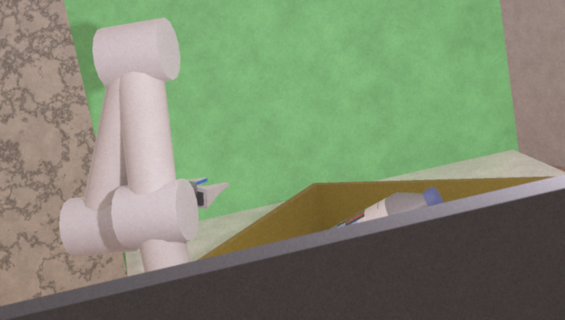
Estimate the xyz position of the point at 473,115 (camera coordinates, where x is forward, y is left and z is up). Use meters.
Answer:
(1.937, -0.391, 0.092)

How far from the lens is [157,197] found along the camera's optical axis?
4.338ft

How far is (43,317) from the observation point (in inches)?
16.24

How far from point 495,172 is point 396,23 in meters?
0.351

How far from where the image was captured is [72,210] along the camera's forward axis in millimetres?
1404

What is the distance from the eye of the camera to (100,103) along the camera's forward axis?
1793 mm

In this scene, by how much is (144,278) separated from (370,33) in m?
1.485

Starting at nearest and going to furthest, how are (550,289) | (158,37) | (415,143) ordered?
(550,289), (158,37), (415,143)

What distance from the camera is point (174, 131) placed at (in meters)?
1.829

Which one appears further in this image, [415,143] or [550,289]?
[415,143]

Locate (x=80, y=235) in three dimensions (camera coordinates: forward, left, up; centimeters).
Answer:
(139.3, 29.7, -11.1)

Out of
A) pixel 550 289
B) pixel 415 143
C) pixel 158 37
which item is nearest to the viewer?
pixel 550 289

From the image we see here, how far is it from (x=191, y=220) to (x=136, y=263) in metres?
0.353

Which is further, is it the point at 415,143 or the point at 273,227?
the point at 415,143

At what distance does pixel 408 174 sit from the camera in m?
1.928

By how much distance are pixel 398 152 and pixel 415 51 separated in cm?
20.7

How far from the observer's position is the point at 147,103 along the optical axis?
4.376 feet

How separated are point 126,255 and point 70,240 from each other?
341 millimetres

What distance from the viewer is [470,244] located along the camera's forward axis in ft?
1.455

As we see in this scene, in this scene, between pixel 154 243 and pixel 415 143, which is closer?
pixel 154 243

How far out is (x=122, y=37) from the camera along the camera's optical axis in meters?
1.331

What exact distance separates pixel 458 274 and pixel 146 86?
944mm

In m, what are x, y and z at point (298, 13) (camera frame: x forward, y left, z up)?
(1.830, -0.030, 0.283)
